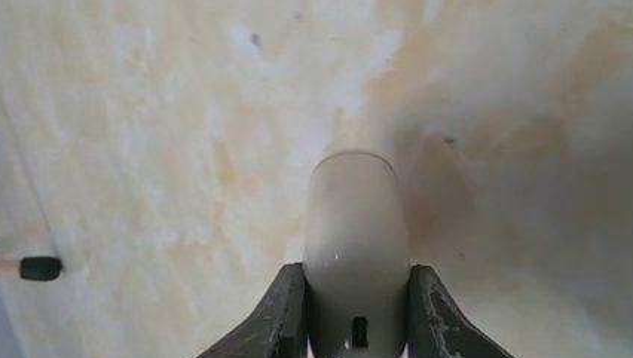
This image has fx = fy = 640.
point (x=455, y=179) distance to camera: 15 centimeters.
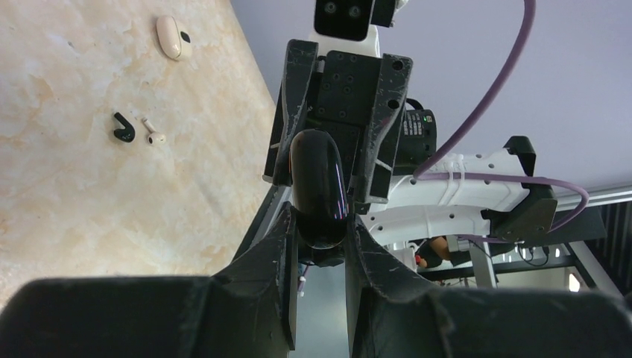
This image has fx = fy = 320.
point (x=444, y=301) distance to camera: 4 centimeters.
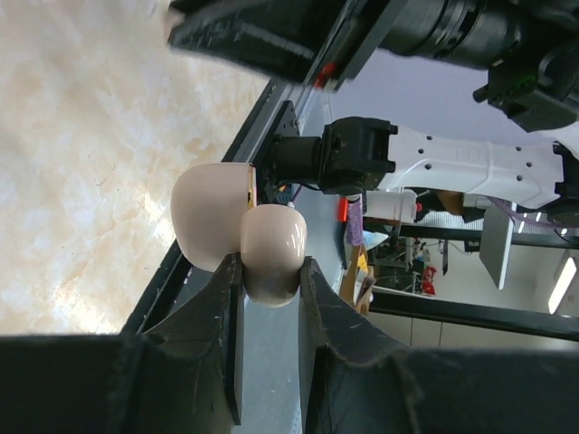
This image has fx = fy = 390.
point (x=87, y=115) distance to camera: 24 centimeters.
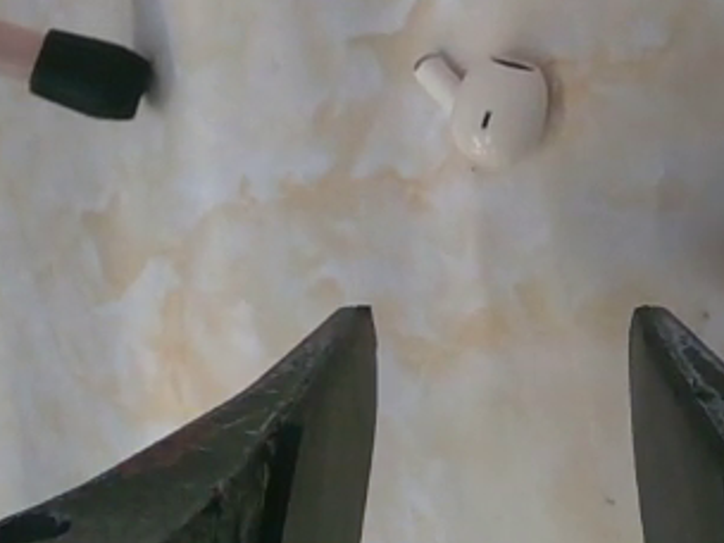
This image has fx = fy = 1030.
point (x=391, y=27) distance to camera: 20 centimeters.
